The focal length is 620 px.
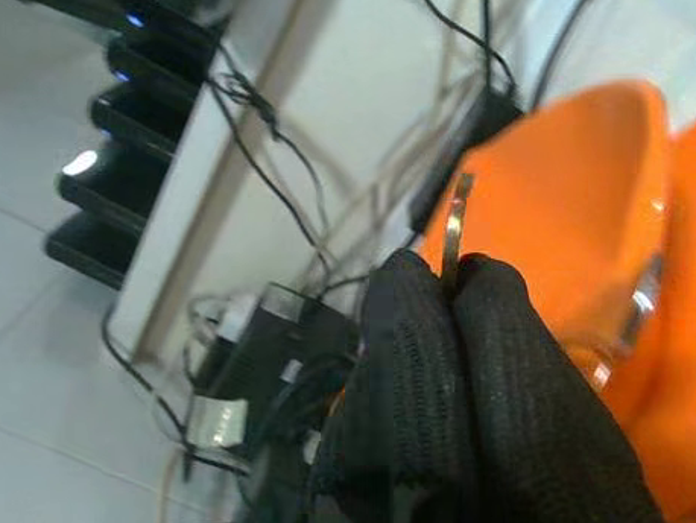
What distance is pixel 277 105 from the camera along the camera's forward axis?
1.861 ft

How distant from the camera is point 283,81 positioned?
0.553 meters

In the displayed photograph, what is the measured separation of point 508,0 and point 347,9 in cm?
13.4

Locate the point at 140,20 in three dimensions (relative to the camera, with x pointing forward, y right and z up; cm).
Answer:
(57.3, -19.0, 22.2)

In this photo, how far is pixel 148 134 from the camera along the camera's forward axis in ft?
2.123

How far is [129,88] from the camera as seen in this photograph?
2.111ft

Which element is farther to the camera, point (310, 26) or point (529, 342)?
point (310, 26)

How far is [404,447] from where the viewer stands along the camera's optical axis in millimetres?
60

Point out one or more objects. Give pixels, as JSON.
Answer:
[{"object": "thin metal utensil", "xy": [456, 224]}]

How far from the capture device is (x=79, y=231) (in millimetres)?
749

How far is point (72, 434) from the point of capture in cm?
66.8

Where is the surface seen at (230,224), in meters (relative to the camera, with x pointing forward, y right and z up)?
(0.647, -0.121, 0.039)

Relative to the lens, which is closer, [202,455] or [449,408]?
[449,408]

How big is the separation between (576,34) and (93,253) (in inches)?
22.73

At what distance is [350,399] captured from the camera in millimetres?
68

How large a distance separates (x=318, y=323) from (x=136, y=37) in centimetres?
32.5

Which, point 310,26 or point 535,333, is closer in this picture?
point 535,333
